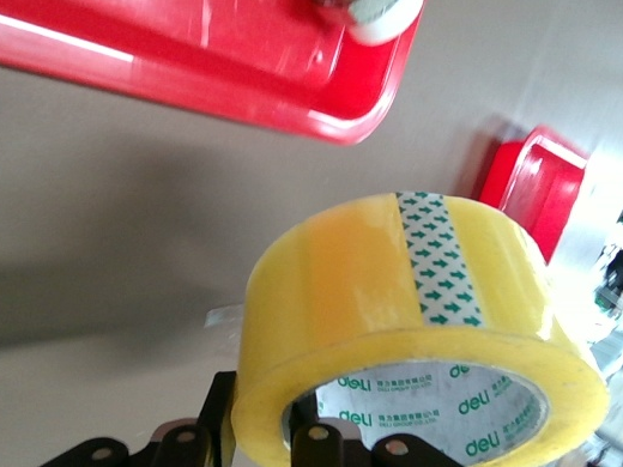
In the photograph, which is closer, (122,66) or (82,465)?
(82,465)

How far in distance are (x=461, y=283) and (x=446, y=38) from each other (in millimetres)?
265

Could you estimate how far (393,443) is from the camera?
0.112m

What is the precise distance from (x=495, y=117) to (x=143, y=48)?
358 mm

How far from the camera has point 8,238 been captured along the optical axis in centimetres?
17.0

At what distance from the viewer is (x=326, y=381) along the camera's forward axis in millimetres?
122

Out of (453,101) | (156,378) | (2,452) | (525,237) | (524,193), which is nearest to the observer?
(525,237)

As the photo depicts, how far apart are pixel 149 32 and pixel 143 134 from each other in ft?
0.135

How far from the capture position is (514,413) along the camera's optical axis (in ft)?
0.534

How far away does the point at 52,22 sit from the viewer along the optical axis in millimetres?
133

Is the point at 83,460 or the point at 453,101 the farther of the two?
the point at 453,101

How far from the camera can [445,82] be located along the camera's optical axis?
0.347m

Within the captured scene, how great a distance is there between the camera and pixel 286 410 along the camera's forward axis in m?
0.133

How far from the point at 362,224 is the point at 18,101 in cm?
12.6

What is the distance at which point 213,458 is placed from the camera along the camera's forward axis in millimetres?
126

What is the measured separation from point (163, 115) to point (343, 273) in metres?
0.119

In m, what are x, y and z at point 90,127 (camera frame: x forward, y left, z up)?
(0.176, 0.086, 0.041)

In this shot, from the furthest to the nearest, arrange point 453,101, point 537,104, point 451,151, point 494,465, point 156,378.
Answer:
point 537,104, point 451,151, point 453,101, point 156,378, point 494,465

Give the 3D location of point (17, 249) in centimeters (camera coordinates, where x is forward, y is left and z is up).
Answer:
(17.3, 11.3, -0.6)

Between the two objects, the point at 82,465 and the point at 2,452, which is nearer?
the point at 82,465

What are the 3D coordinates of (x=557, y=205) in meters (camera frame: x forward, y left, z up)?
(0.600, -0.313, 0.036)

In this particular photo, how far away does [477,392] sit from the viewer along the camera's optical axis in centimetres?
18.3

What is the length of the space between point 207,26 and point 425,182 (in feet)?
0.776
